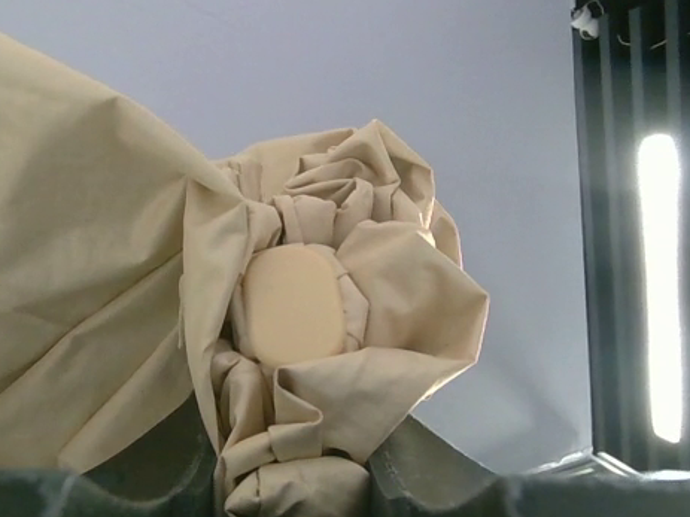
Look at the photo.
What's the depth to the spot at column 191, row 113? -> Approx. 77 cm
Looking at this photo, what's the depth of the spot at column 130, row 273? -> Approx. 11 cm
how far the spot at column 611, row 58 from the spot at column 36, row 303 -> Approx. 285 cm
depth from camera for the spot at column 131, row 225 -> Approx. 11 cm
What is the range offset of the spot at column 611, row 58 behind the spot at column 36, row 303? -> Approx. 246 cm
Between the spot at column 643, row 200 and the spot at column 307, row 73, which is nearer the lens? -> The spot at column 307, row 73
